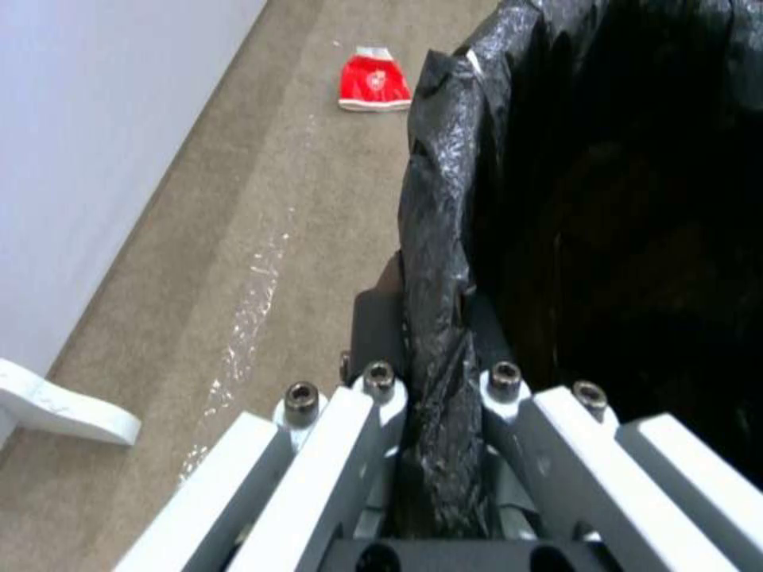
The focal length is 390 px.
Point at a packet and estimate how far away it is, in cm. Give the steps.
Position in the image: (373, 82)
Edge pixels: (339, 79), (405, 79)
Span in the image = 405 - 339 = 66 px
Real span: about 15.0 cm
Distance from the camera = focal length * real span / span in the image = 390 * 15.0 / 66 = 88.6 cm
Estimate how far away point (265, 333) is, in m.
0.599
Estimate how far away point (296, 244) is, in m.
0.686
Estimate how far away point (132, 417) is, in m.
0.502
